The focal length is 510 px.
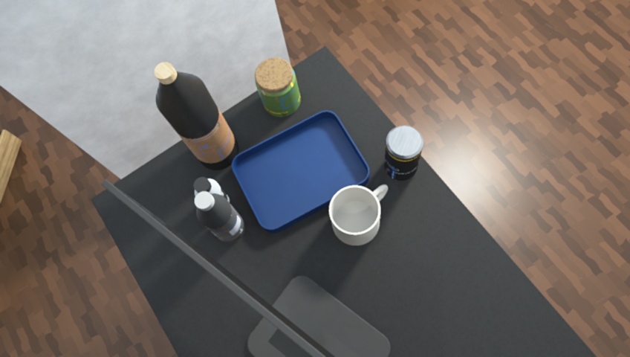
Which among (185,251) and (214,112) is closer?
(185,251)

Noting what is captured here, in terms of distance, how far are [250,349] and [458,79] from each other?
54.34 inches

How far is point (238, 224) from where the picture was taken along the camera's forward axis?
96.5 centimetres

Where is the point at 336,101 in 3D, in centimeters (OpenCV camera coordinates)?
(4.7, -16.4, 109.5)

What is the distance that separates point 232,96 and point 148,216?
1.008 meters

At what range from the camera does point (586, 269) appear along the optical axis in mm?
1650

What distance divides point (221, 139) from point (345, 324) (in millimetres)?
412

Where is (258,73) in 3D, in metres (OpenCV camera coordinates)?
(-0.111, -0.206, 1.006)

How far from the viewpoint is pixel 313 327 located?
0.928 meters

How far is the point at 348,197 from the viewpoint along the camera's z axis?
0.983m

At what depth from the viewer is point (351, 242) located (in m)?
0.959

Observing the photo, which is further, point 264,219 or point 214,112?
point 264,219

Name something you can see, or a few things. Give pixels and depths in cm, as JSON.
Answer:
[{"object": "jar", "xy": [277, 87], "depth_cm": 99.1}, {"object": "bottle", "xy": [195, 117], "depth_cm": 85.9}, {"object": "mug", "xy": [356, 213], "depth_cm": 100.0}, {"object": "tray", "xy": [299, 170], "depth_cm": 104.5}]

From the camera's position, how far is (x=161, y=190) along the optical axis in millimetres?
1062

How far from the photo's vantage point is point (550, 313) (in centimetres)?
90.7

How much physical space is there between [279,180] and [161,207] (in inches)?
9.77

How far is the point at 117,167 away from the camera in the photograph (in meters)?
1.484
